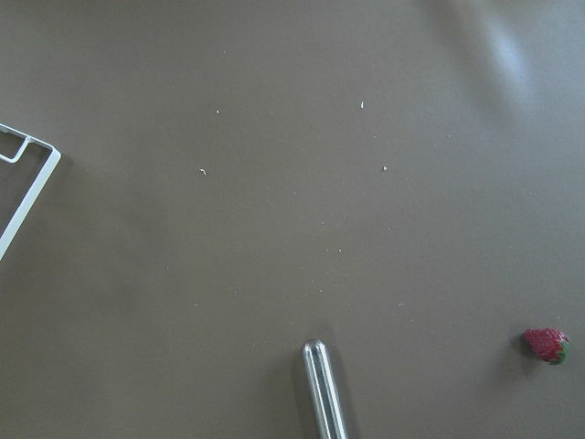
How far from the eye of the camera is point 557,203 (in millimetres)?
437

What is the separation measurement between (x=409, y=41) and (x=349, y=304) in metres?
0.291

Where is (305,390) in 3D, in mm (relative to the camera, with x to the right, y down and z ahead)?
(11, 144, 364)

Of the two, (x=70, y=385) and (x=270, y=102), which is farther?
(x=270, y=102)

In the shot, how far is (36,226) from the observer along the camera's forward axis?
1.207 feet

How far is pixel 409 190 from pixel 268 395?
23.1 centimetres

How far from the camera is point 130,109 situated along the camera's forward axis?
404 mm

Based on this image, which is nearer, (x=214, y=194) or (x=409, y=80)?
(x=214, y=194)

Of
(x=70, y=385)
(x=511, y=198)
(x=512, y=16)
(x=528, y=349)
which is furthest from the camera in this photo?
(x=512, y=16)

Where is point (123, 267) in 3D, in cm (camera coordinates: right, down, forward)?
(-14.7, 3.9, 36.9)

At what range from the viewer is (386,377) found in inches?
14.75

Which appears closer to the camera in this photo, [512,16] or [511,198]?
[511,198]

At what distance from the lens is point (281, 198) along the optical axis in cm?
40.1

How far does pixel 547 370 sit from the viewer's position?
0.394m

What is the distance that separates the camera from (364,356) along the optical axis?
0.377 metres

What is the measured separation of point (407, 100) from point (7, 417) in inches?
18.02

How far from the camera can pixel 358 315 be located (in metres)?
0.384

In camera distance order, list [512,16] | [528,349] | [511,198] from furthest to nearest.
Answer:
[512,16]
[511,198]
[528,349]

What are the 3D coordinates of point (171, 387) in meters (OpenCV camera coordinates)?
(-0.100, 0.136, 0.351)

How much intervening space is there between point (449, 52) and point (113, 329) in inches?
17.22

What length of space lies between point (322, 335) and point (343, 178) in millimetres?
149

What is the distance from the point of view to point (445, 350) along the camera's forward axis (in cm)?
38.7

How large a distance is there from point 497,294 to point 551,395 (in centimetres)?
10.2
